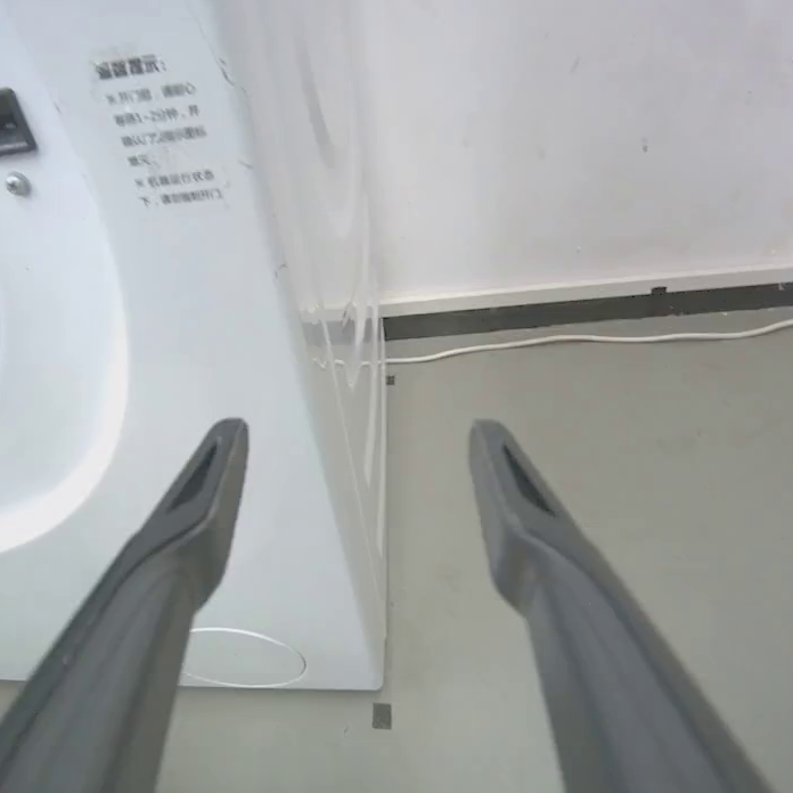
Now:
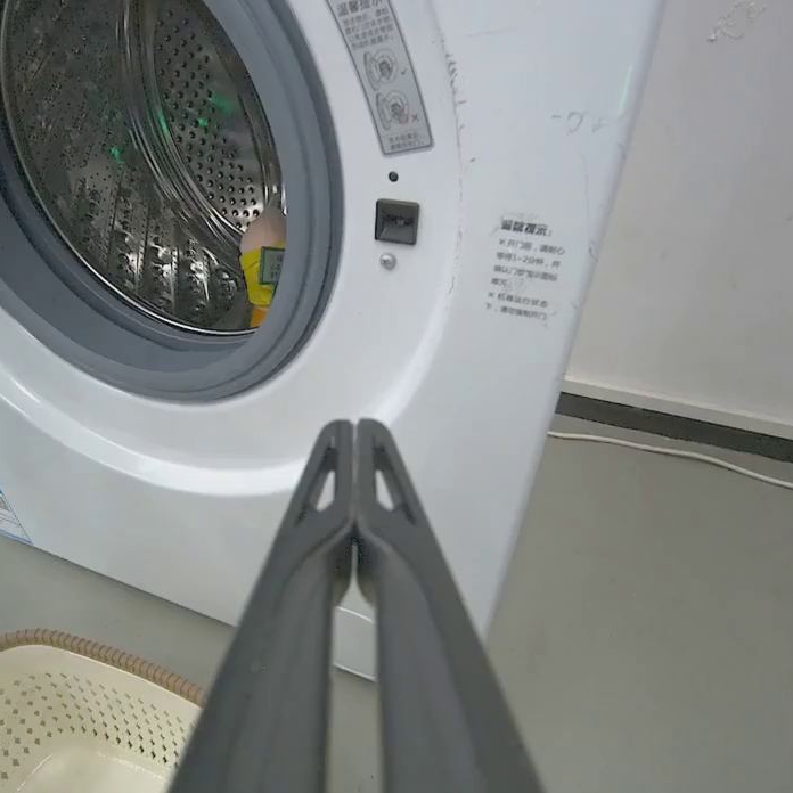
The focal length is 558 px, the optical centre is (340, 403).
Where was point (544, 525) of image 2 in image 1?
[429, 456]
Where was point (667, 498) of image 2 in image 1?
[542, 389]
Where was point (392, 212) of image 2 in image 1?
out of view
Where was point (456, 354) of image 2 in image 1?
[145, 283]
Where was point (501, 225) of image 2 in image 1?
[98, 74]
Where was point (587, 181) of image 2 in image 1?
out of view
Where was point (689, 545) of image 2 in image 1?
[574, 428]
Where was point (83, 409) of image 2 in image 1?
out of view
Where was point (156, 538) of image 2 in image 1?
out of view
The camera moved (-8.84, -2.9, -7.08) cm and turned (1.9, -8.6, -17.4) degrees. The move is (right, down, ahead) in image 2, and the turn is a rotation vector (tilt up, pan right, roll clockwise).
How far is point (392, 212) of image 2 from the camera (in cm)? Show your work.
In image 1: out of view, so can't triangulate
Depth by eye ≈ 28.7 cm
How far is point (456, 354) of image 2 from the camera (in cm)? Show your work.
In image 1: (145, 283)
Lens distortion: small
With the camera's turn undone = (145, 283) rotated by (-1.9, 8.6, 17.4) degrees = (274, 268)
Shift in x = 274 − 456 = -182 px
Pixels from centre = 274 − 340 = -66 px
Depth = (focal length × move right − pixels from centre × move ahead) / shift = (558 × (-8.84) − (-66) × (-7.08)) / (-182) = (-4932.72 − 467.28) / (-182) = -5400 / (-182) = 29.7 cm
